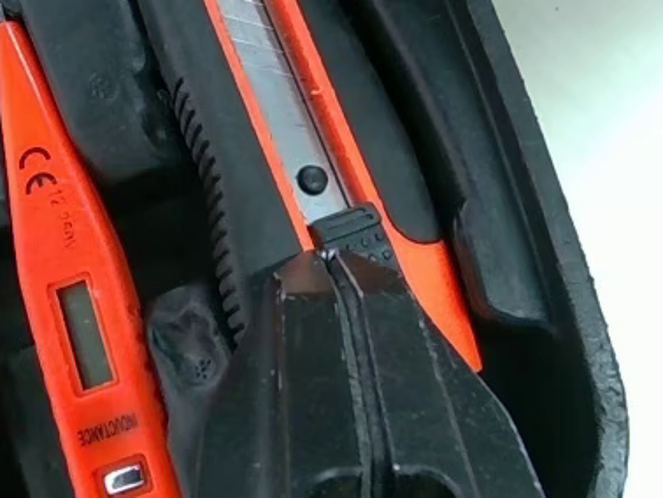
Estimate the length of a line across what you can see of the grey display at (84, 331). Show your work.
Actual size ≈ 1.7 cm
Edges: (72, 286), (99, 386)
Apparent size = √((99 - 72)² + (386 - 286)²) = 104 px
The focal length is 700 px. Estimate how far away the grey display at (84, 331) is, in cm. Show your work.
Distance from the camera = focal length × actual size / apparent size = 700 × 1.7 / 104 = 11.4 cm
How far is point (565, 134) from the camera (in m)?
0.131
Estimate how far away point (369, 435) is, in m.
0.063
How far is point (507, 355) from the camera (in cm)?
10.9
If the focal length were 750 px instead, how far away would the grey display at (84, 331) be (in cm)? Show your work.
Distance from the camera = focal length × actual size / apparent size = 750 × 1.7 / 104 = 12.3 cm
